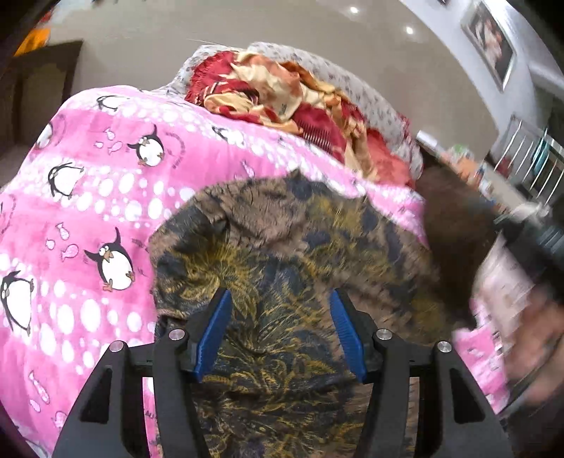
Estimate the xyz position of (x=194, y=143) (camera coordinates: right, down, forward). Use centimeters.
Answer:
(-10.5, -11.0, 22.6)

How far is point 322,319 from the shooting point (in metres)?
0.199

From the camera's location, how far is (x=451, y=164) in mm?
1075

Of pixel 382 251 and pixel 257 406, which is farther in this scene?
pixel 382 251

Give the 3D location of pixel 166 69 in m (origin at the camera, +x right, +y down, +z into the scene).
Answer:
(-0.630, -0.908, 0.793)

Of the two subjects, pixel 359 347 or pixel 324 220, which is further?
pixel 324 220

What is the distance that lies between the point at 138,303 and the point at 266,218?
0.524 ft

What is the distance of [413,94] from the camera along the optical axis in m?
0.999

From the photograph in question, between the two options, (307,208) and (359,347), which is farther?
(307,208)

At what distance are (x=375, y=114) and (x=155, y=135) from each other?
998 millimetres

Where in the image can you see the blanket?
[88, 211]

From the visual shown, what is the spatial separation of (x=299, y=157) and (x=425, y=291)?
12.49 inches

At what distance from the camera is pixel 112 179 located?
172 millimetres

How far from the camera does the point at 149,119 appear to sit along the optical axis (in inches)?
8.14

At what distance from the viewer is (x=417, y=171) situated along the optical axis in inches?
41.22

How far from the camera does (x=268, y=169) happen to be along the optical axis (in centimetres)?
27.8

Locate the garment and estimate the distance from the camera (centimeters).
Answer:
(282, 247), 23.1 centimeters

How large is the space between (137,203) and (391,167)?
39.15 inches

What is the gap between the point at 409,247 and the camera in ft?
1.119
